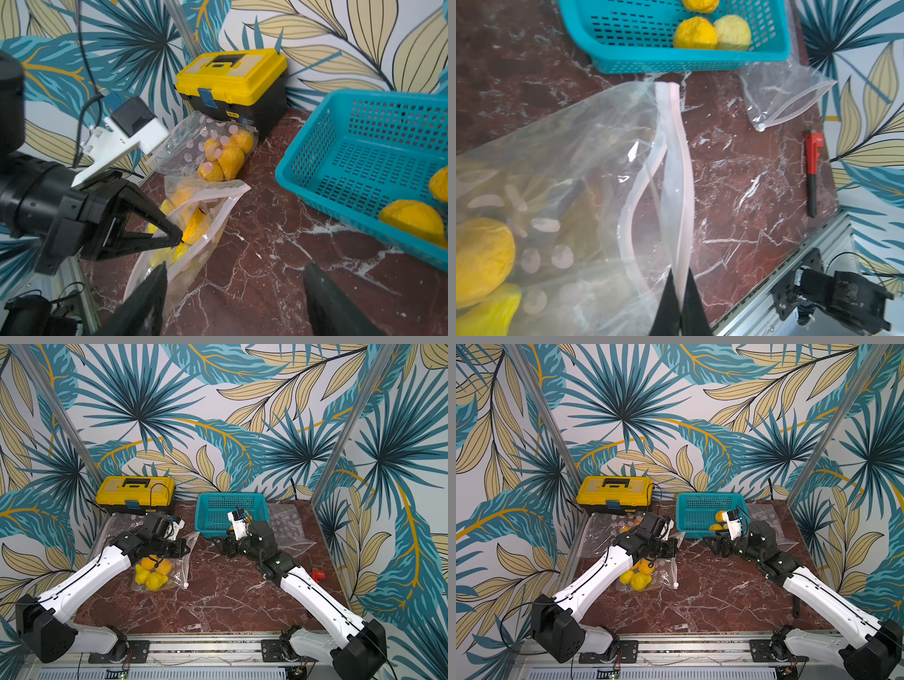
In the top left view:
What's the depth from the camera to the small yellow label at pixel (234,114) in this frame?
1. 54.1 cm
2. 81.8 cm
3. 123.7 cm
1
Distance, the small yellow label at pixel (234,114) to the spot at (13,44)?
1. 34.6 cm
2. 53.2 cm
2
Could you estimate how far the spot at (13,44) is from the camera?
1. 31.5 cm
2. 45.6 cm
2
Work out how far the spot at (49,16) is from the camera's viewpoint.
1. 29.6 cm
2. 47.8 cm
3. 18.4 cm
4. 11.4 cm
2
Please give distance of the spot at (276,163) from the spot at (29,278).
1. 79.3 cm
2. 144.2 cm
1
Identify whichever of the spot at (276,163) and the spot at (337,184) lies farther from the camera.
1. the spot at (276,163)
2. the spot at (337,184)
1
